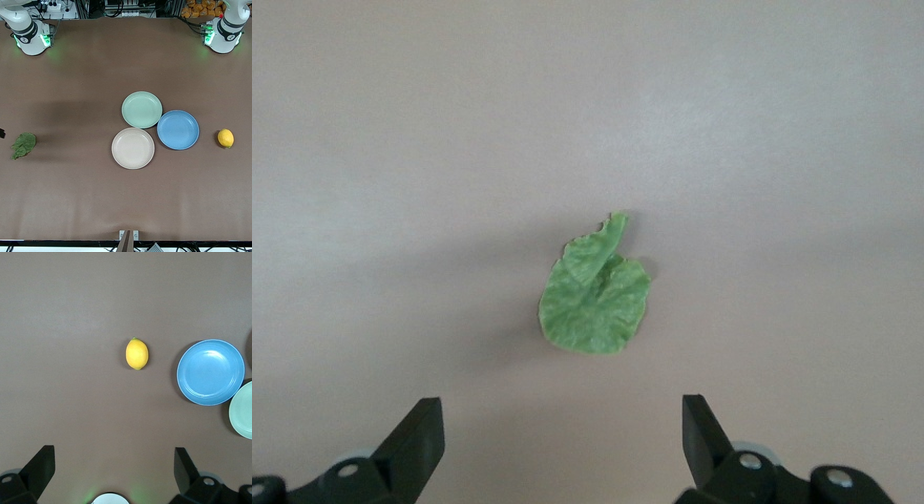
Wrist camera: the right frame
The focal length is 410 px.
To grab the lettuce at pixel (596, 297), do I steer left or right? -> right
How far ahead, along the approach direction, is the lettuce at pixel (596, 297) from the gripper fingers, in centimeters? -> 23.4
